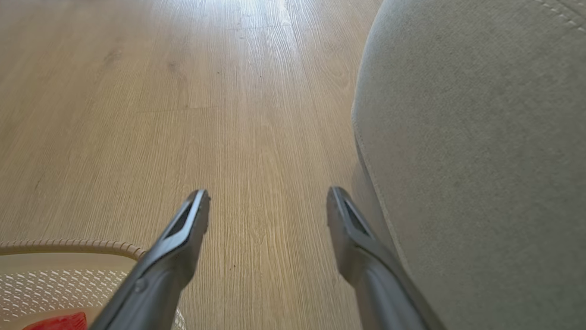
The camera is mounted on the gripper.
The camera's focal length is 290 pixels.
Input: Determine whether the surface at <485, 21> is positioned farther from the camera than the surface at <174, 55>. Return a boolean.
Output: false
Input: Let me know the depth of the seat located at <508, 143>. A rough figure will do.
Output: The scene depth at the seat located at <508, 143> is 16 cm.
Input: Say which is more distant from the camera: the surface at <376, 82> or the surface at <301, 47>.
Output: Comparing how far the surface at <376, 82> and the surface at <301, 47> are from the camera, the farther is the surface at <301, 47>.
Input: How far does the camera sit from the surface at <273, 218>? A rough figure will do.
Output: In this image, the depth of the surface at <273, 218> is roughly 44 cm.
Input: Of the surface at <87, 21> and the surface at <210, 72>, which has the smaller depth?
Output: The nearer to the camera, of the surface at <87, 21> and the surface at <210, 72>, is the surface at <210, 72>.
